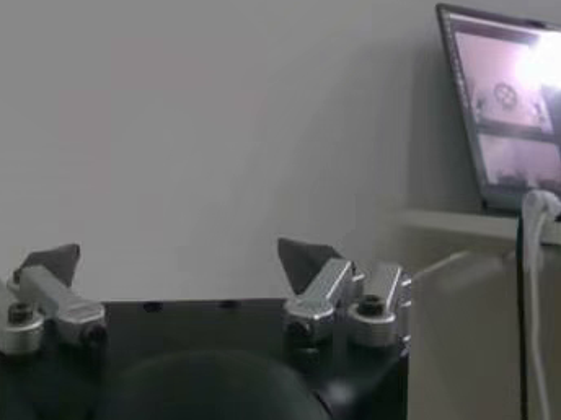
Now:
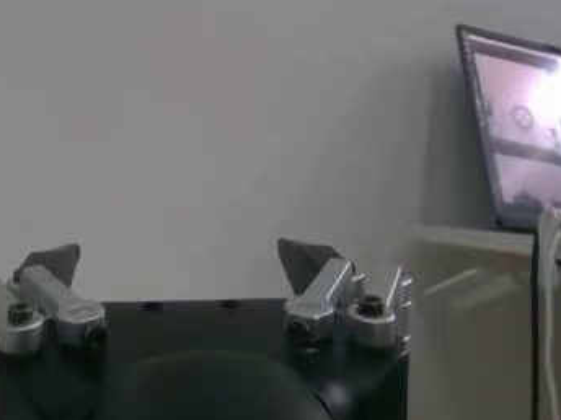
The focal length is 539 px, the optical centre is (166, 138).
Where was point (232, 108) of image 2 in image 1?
[211, 101]
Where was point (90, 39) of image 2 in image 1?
[62, 39]
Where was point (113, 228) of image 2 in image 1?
[96, 230]
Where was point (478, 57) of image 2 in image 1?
[459, 36]
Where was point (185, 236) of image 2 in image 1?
[169, 234]
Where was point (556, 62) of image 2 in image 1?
[538, 37]
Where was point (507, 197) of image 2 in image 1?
[492, 178]
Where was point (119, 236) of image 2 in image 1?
[103, 238]
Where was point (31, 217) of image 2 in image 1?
[12, 224]
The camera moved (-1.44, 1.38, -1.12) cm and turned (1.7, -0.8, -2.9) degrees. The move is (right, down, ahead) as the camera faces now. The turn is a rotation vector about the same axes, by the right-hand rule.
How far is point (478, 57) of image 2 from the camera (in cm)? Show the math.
Same point in image 1: (459, 36)
Lens distortion: small
Without the rotation = (459, 36) rotated by (-1.7, 0.8, 2.9) degrees = (472, 67)
Disparity in y = 67 - 57 = 10 px
Pixels from centre = 67 - 138 = -71 px
Depth = (focal length · move down - pixels from centre · move ahead) / disparity = (539 · 1.38 - (-71) · (-1.12)) / 10 = (743.82 - 79.52) / 10 = 664.3 / 10 = 66.4 cm
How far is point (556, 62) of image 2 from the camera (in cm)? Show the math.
Same point in image 1: (538, 37)
Lens distortion: too large to triangulate
Depth ≈ 71.2 cm
